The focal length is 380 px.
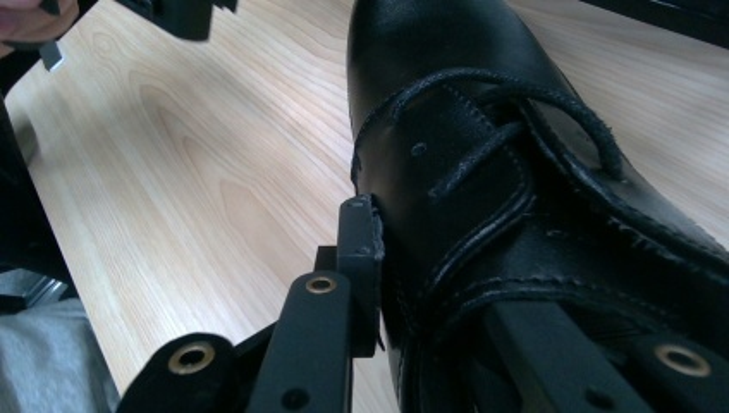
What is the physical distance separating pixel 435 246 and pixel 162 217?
0.771 feet

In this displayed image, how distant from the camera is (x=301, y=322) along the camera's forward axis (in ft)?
0.204

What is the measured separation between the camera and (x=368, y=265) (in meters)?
0.080

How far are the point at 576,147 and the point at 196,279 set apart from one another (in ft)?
0.705

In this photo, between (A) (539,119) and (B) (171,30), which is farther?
(B) (171,30)

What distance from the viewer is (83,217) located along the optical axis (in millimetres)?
285

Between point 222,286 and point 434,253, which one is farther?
point 222,286

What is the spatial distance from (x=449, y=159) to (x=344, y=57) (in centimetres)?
18.9

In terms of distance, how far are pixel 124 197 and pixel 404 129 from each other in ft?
0.829

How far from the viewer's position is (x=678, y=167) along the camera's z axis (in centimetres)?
16.4

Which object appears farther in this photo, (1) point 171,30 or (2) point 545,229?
(1) point 171,30

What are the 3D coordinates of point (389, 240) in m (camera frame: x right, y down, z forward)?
(0.006, 0.008, 0.092)

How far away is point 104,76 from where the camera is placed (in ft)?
1.134

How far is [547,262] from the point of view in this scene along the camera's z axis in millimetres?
70

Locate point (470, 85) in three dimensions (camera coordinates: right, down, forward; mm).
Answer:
(31, -35, 109)

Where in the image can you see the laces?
(468, 167)

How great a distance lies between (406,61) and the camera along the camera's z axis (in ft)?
0.483

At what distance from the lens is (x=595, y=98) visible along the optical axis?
0.612 ft
